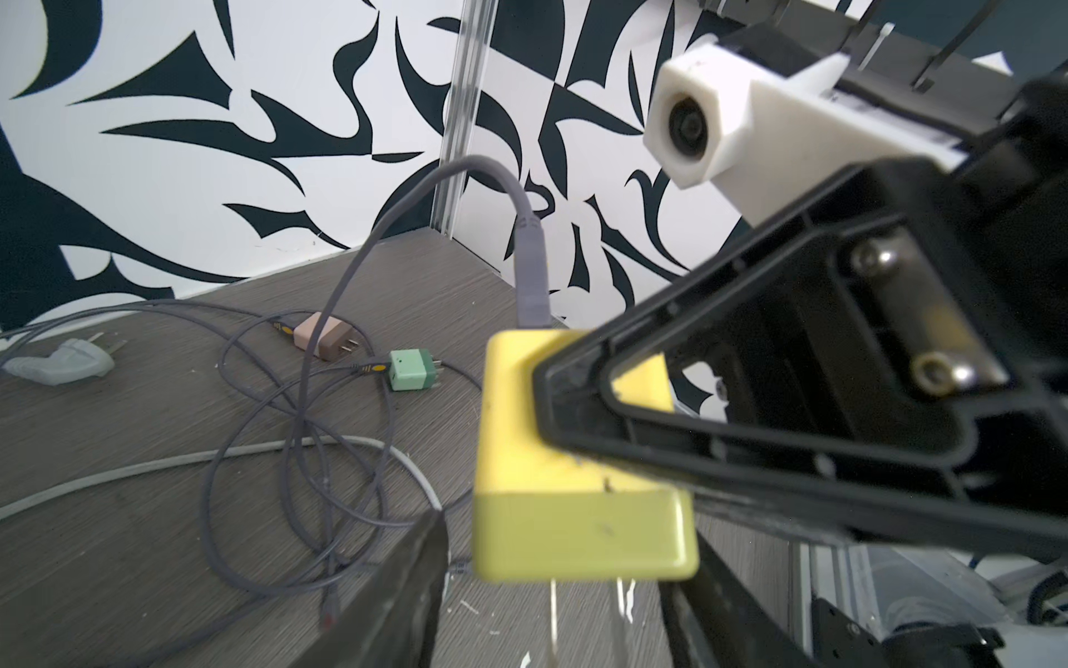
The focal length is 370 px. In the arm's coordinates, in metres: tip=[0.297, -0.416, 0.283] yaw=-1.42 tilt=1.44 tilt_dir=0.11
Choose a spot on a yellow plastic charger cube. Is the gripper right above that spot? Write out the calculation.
Yellow plastic charger cube: pixel (577, 519)
Where the gripper would land: (544, 532)
Gap right in the image ≈ -0.004 m
Gap up in the image ≈ -0.014 m, ignoring height (the point only appears above the landing spot because of the viewpoint)
Image right, in the arm's axes = (cos(yaw), sin(yaw)) = (cos(-1.42), sin(-1.42)) = (0.150, -0.989)
Image up, in the arm's axes = (-sin(yaw), cos(yaw)) = (0.989, 0.150)
Move = gap right × image right + gap up × image up = -0.004 × (0.150, -0.989) + (-0.014) × (0.989, 0.150) = (-0.014, 0.002) m
Target = tip + move = (0.297, -0.416) + (-0.014, 0.002) = (0.283, -0.414) m
Distance to move = √((-0.014)² + 0.002²) = 0.014 m
Lined up (within 0.02 m)? 0.014 < 0.02, so yes
